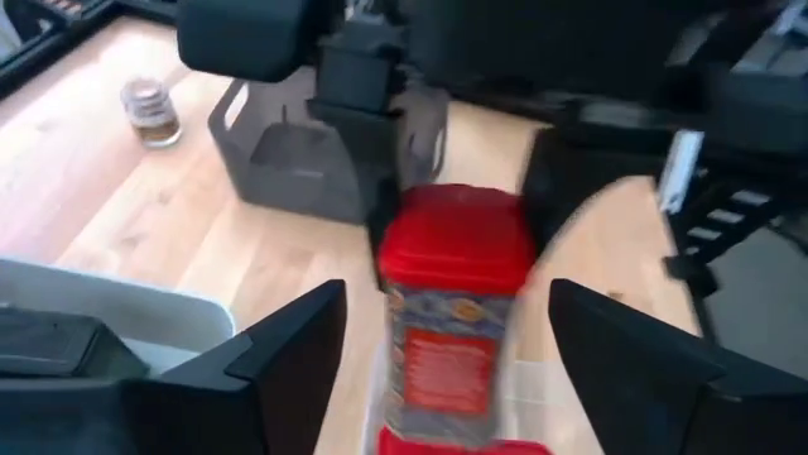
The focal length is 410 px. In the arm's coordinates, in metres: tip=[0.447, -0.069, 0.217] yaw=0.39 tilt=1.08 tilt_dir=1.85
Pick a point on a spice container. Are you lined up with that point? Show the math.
Spice container: pixel (452, 303)
Going straight down, the gripper lands at: (422, 347)
Gap right in the picture ≈ 0.006 m
Gap up in the picture ≈ 0.006 m
Picture right, in the arm's axes = (cos(yaw), sin(yaw)) = (cos(0.39), sin(0.39)) = (0.925, 0.380)
Picture up, in the arm's axes = (-sin(yaw), cos(yaw)) = (-0.380, 0.925)
Move = gap right × picture right + gap up × picture up = 0.006 × (0.925, 0.380) + 0.006 × (-0.380, 0.925) = (0.003, 0.008) m
Target = tip + move = (0.447, -0.069) + (0.003, 0.008) = (0.450, -0.061) m
Length of the move = √(0.003² + 0.008²) = 0.009 m
Lined up (within 0.02 m)? 0.009 < 0.02, so yes
